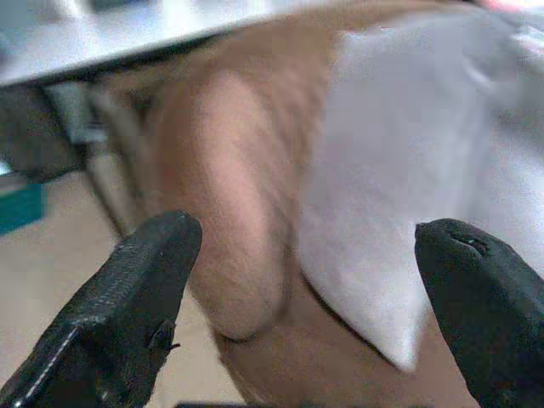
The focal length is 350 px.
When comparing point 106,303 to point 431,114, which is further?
point 431,114

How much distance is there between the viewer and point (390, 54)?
425 mm

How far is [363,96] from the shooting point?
431 mm

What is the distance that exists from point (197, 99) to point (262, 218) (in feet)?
0.662

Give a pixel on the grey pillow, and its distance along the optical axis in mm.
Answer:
(390, 188), 412 mm

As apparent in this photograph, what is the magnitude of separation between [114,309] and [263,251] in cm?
41.8

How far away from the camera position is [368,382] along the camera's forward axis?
1.453ft

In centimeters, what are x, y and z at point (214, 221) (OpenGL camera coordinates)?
(-7.6, -2.3, -42.9)

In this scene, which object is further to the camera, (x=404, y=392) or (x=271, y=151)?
(x=271, y=151)

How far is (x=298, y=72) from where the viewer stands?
2.021ft

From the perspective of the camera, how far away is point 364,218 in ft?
1.411

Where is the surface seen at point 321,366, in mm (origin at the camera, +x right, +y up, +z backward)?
(61, -223, -471)

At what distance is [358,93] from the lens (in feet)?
1.423

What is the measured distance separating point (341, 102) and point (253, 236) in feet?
0.682

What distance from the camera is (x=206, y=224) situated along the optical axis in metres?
0.424

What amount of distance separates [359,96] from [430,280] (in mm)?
376

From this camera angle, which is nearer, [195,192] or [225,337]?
[195,192]

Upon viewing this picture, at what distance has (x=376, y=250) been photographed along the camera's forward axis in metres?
0.424
